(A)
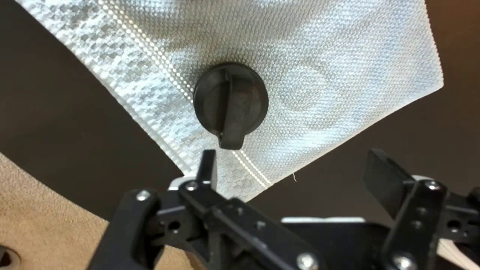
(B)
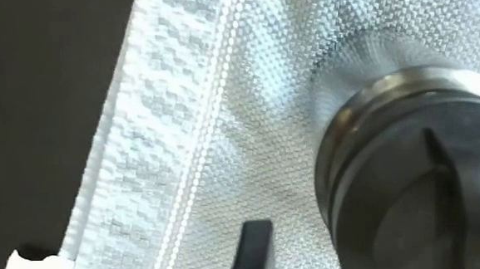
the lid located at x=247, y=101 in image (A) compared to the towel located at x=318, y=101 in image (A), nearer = the lid
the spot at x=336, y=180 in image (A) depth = 40 centimetres
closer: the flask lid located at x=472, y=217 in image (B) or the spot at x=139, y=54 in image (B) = the flask lid located at x=472, y=217 in image (B)
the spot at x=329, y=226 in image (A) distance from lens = 9 centimetres
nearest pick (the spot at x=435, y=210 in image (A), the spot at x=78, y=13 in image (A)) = the spot at x=435, y=210 in image (A)
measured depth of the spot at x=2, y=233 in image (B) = 47 centimetres
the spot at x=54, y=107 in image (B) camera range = 45 centimetres
